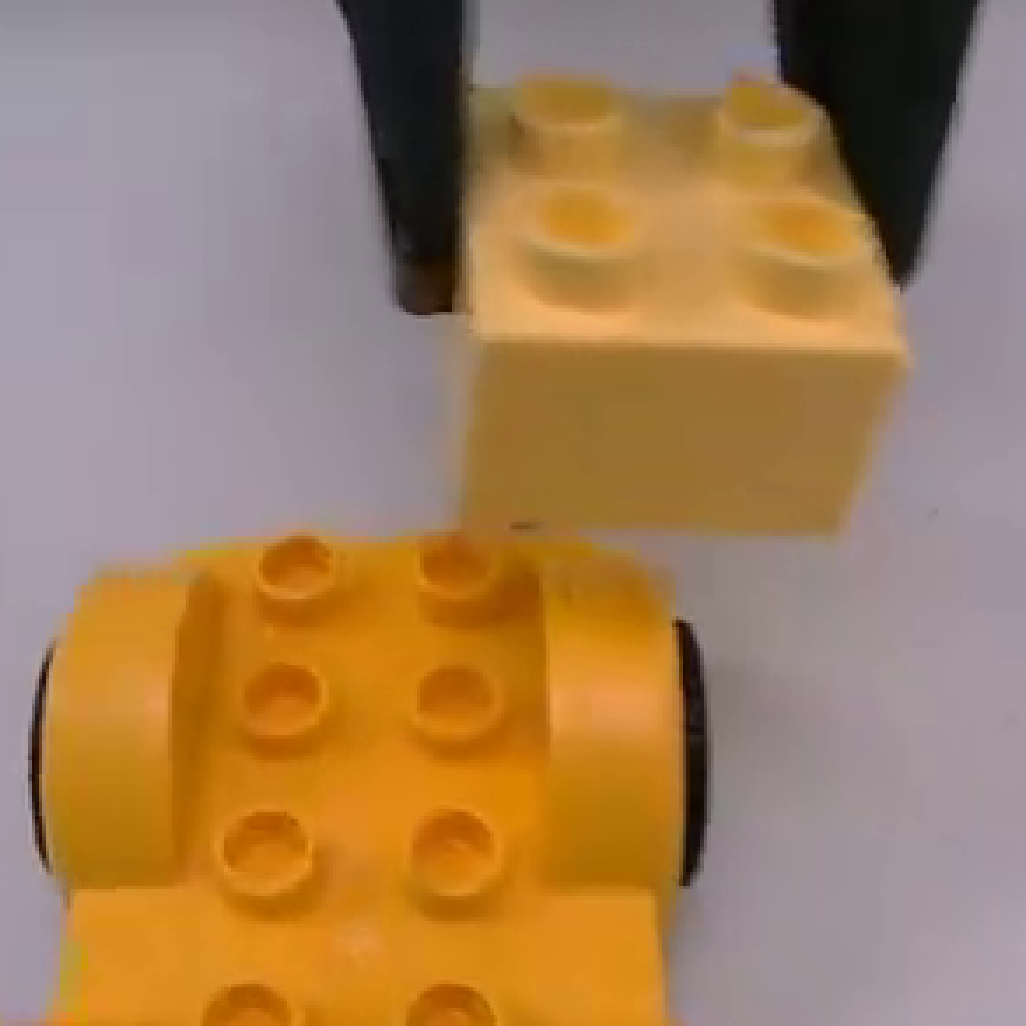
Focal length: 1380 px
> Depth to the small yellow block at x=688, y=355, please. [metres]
0.096 metres.
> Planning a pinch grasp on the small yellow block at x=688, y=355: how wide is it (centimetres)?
I'd estimate 3.1 centimetres.
